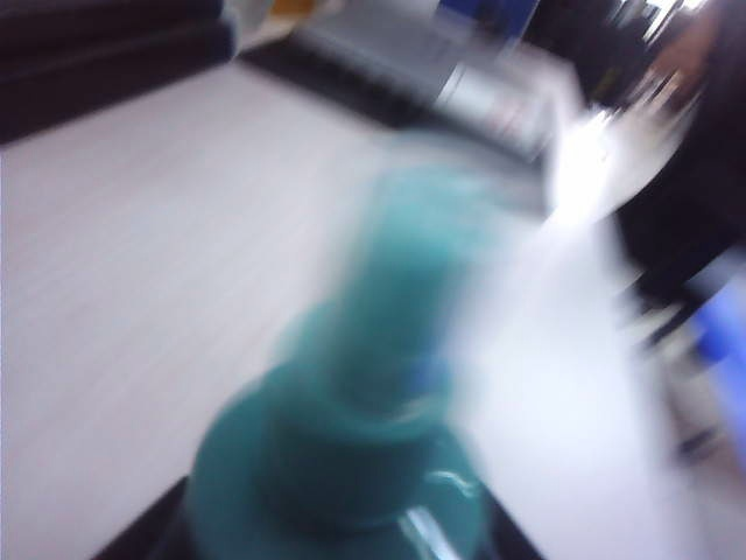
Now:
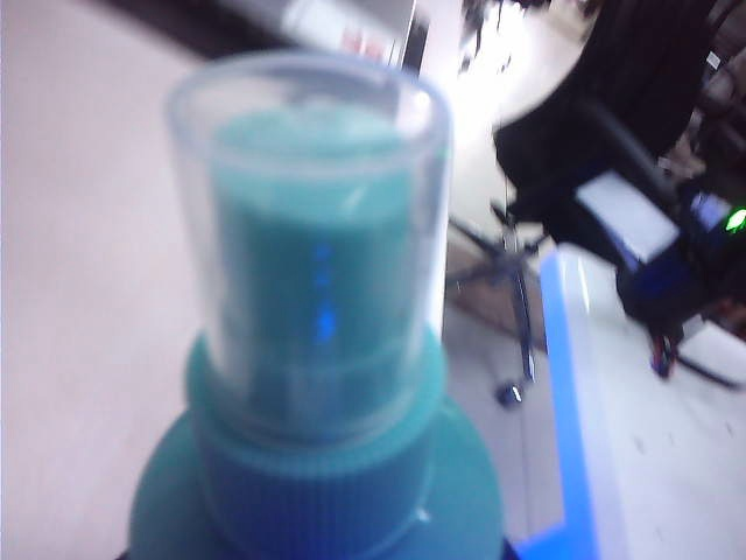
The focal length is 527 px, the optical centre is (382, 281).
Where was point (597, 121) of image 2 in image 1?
[707, 206]
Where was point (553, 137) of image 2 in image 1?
[660, 226]
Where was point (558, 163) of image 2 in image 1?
[670, 252]
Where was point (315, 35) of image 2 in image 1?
[464, 110]
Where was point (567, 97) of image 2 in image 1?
[670, 187]
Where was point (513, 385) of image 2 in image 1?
hidden
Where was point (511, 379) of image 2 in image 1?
hidden
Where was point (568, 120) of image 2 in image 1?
[674, 209]
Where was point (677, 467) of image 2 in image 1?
out of view
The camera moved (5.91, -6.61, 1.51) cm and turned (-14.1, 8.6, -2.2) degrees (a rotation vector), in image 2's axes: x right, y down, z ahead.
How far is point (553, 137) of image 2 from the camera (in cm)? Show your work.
Same point in image 1: (660, 226)
Lens distortion: small
Without the rotation = (660, 226) rotated by (14.1, -8.6, 2.2) degrees = (581, 106)
Parallax in y = 106 - 137 = -31 px
Pixels from centre = 106 - 281 = -175 px
Depth = (focal length × move down - pixels from centre × move ahead) / parallax = (527 × (-6.61) - (-175) × 1.51) / (-31) = (-3483.47 - (-264.25)) / (-31) = -3219.22 / (-31) = 103.8 cm
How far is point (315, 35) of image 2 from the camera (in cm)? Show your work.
Same point in image 1: (464, 110)
Lens distortion: small
Without the rotation = (464, 110) rotated by (14.1, -8.6, 2.2) degrees = (399, -43)
Parallax in x = 399 - 315 = 84 px
Pixels from centre = 399 - 382 = 17 px
Depth = (focal length × move right - pixels from centre × move ahead) / parallax = (527 × 5.91 - 17 × 1.51) / 84 = (3114.57 - 25.67) / 84 = 3088.9 / 84 = 36.8 cm
